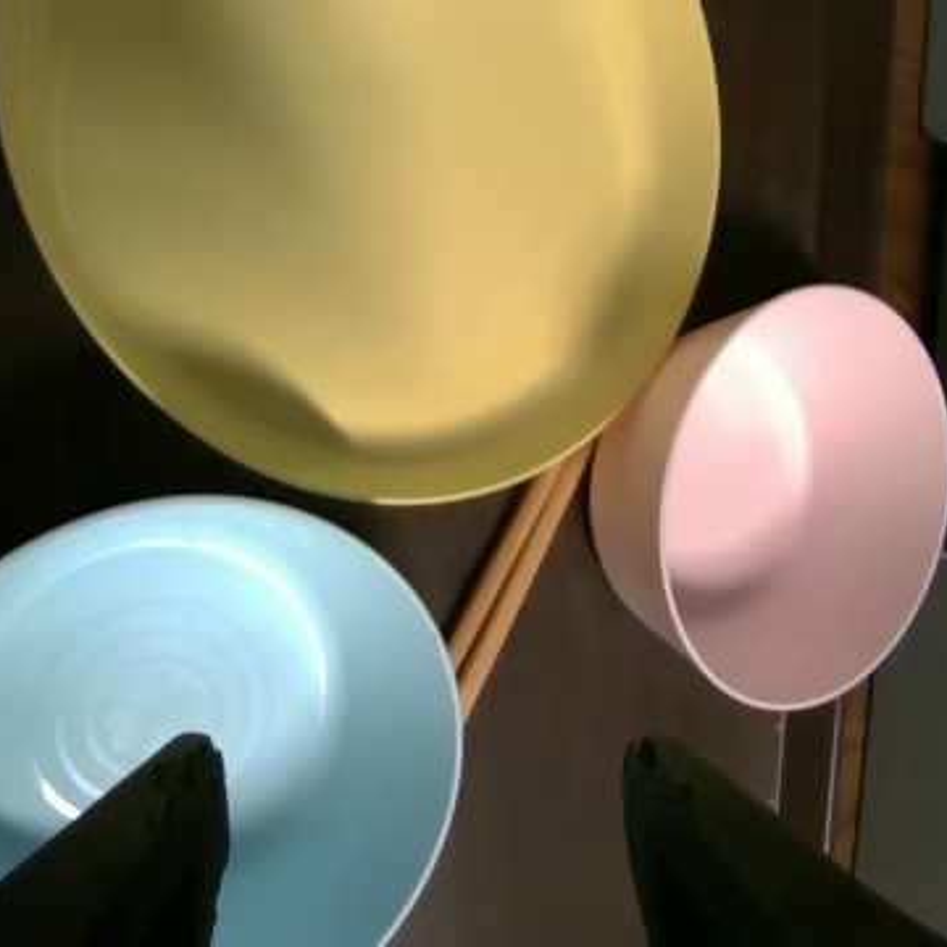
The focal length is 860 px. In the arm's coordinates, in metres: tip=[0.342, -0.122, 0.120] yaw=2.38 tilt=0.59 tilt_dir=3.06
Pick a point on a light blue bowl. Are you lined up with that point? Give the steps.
Light blue bowl: at (198, 614)
Where the gripper would land: (178, 572)
Error right in the image ~ 0.005 m
Error up in the image ~ -0.011 m
Image right, in the arm's axes = (cos(yaw), sin(yaw)) = (cos(2.38), sin(2.38)) = (-0.724, 0.690)
Image up, in the arm's axes = (-sin(yaw), cos(yaw)) = (-0.690, -0.724)
Move = error right * image right + error up * image up = 0.005 * (-0.724, 0.690) + (-0.011) * (-0.690, -0.724) = (0.004, 0.011) m
Target = tip + move = (0.342, -0.122) + (0.004, 0.011) = (0.346, -0.111) m
Length of the move = sqrt(0.004**2 + 0.011**2) = 0.012 m
Lined up (within 0.02 m)? 0.012 < 0.02, so yes
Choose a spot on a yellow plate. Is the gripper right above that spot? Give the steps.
Yellow plate: at (369, 195)
Where the gripper would land: (178, 572)
Error right in the image ~ 0.049 m
Error up in the image ~ 0.092 m
Image right, in the arm's axes = (cos(yaw), sin(yaw)) = (cos(2.38), sin(2.38)) = (-0.724, 0.690)
Image up, in the arm's axes = (-sin(yaw), cos(yaw)) = (-0.690, -0.724)
Move = error right * image right + error up * image up = 0.049 * (-0.724, 0.690) + 0.092 * (-0.690, -0.724) = (-0.099, -0.033) m
Target = tip + move = (0.342, -0.122) + (-0.099, -0.033) = (0.243, -0.155) m
Length of the move = sqrt((-0.099)**2 + (-0.033)**2) = 0.104 m
Lined up (within 0.02 m)? 0.104 >= 0.02, so no
